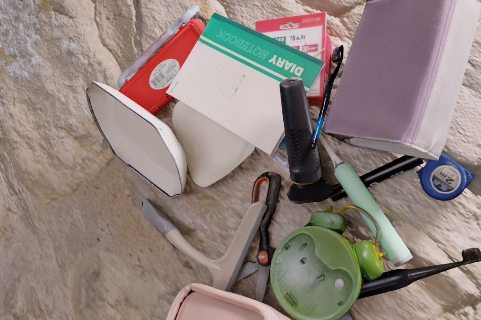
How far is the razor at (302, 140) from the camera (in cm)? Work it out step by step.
Edges: (300, 79), (310, 202)
Actual span parallel to the image plane ≈ 16.4 cm
Span in pixels = √((310 - 300)² + (202 - 79)²) = 123 px
Focal length ≈ 410 px
Depth = focal length × actual span / span in pixels = 410 × 16.4 / 123 = 54.7 cm
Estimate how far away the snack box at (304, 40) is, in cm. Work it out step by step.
Edges: (311, 13), (311, 106)
Actual span parallel to the image plane ≈ 13.8 cm
Span in pixels = 106 - 13 = 93 px
Depth = focal length × actual span / span in pixels = 410 × 13.8 / 93 = 60.8 cm
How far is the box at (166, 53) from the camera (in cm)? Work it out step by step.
Edges: (199, 10), (119, 91)
Actual span parallel to the image plane ≈ 20.5 cm
Span in pixels = √((199 - 119)² + (91 - 10)²) = 114 px
Depth = focal length × actual span / span in pixels = 410 × 20.5 / 114 = 73.7 cm
